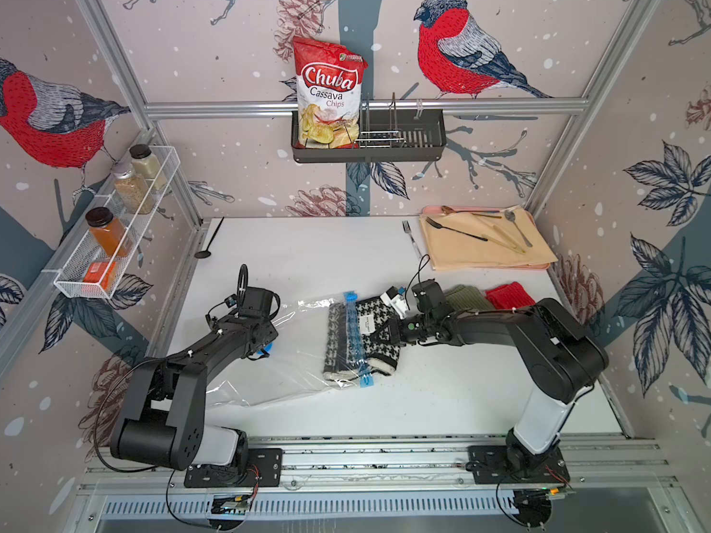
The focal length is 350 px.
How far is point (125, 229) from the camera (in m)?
0.720
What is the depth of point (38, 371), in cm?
65.0
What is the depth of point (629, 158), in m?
0.811
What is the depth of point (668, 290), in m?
0.742
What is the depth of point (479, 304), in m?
0.963
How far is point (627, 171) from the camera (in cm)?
83.5
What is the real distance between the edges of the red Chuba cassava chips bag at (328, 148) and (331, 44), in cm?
23.3
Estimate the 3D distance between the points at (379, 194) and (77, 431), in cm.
102.5
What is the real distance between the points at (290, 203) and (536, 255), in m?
0.837
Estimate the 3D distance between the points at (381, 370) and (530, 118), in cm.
83.9
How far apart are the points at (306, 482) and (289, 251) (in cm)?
64.0
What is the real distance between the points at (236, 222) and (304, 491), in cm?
83.7
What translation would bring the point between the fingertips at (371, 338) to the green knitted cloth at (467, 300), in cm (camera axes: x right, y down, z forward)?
27.0, -9.0, 6.4
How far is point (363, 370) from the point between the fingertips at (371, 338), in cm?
9.0
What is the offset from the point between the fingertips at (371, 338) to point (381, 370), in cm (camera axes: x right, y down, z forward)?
1.7, 5.4, -7.9
